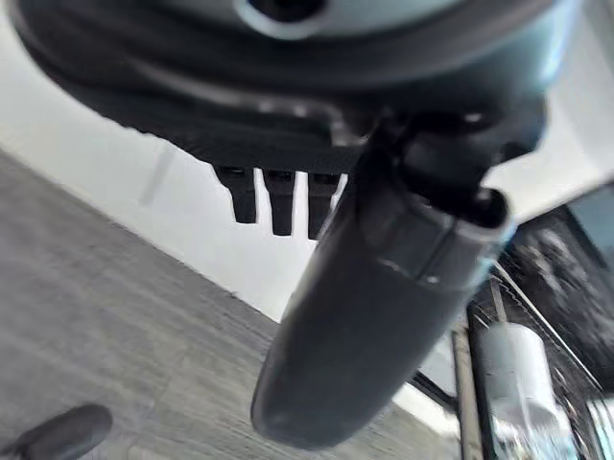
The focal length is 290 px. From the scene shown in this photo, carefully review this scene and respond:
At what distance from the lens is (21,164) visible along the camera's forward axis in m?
0.570

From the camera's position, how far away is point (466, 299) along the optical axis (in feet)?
0.206

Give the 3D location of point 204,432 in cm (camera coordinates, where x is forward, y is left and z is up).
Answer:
(58.7, 23.2, -38.8)

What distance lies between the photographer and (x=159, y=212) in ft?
1.889

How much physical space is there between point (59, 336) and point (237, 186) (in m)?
0.612

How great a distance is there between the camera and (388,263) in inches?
2.37

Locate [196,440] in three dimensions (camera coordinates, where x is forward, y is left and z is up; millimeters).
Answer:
(572, 243, -393)

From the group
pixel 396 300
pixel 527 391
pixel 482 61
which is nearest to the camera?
pixel 482 61

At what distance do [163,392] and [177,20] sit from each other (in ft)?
2.271

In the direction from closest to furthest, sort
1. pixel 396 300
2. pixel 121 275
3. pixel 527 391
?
pixel 396 300 → pixel 527 391 → pixel 121 275

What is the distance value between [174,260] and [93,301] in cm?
17.9

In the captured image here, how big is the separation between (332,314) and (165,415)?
657 millimetres

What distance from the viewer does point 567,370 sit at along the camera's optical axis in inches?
26.19

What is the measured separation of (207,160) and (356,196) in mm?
44

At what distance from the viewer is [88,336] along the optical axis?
0.542 metres

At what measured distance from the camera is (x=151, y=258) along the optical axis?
26.66 inches

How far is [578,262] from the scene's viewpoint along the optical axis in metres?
0.447

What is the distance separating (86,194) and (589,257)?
0.886 metres

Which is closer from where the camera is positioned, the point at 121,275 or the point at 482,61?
the point at 482,61

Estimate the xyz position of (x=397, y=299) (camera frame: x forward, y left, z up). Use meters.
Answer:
(0.063, -0.017, -0.013)

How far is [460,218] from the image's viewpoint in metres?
0.054

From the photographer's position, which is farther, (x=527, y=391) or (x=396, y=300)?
(x=527, y=391)

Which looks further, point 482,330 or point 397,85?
point 482,330
